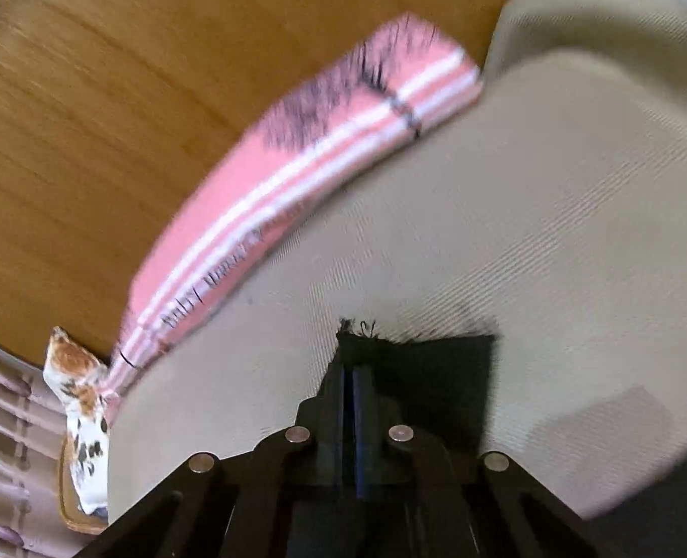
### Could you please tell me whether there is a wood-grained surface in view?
Yes, there is a brown wood-grained surface at the upper left.

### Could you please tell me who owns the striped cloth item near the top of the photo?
I'm sorry, but the photo doesn't show who owns it.

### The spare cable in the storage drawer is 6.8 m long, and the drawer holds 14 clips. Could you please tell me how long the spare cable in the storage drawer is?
The spare cable is 6.8 m long.

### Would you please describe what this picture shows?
A dark gripper is at a piece of black fabric with a frayed edge on a greyish-beige cloth surface, with a pink item with white stripes lying beyond it, a brown wood-grained surface behind, and a white patterned cloth in a basket-like container at the left.

### Give the depth of the point at (429, 370) relative to the camera. Answer in a sentence.
Along the camera's viewing axis, the point at (429, 370) is 17.1 cm out.

